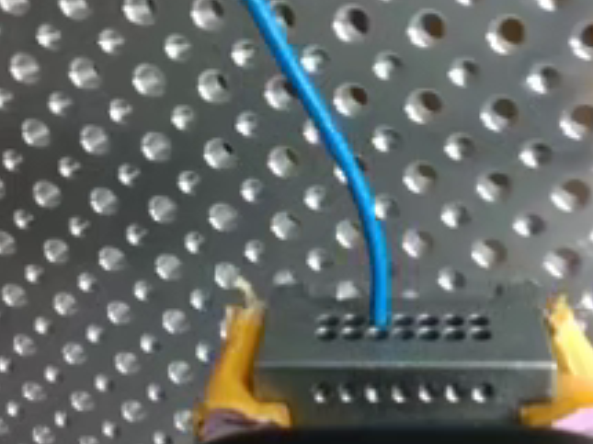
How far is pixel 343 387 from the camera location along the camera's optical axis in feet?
0.377

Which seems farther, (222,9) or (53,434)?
(53,434)

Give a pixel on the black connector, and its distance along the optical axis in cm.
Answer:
(404, 354), 11.4 cm

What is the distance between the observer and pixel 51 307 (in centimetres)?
29.3

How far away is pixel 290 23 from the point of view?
22.0cm

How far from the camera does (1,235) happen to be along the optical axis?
0.949 feet

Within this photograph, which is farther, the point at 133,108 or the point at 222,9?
the point at 133,108

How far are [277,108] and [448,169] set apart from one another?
0.164 feet

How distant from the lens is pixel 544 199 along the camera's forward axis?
0.213 metres

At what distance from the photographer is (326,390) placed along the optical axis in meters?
0.116

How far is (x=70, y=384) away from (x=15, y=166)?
0.269ft

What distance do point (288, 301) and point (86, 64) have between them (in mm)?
146

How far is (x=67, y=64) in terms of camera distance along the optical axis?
0.249 metres

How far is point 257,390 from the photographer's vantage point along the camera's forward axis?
11.7 centimetres

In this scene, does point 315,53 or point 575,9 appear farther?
point 315,53

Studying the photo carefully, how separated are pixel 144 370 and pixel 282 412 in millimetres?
182

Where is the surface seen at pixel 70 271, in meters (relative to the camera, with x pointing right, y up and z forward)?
(-0.073, -0.016, 0.283)

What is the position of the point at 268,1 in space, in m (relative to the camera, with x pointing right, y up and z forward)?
(-0.007, 0.057, 0.218)
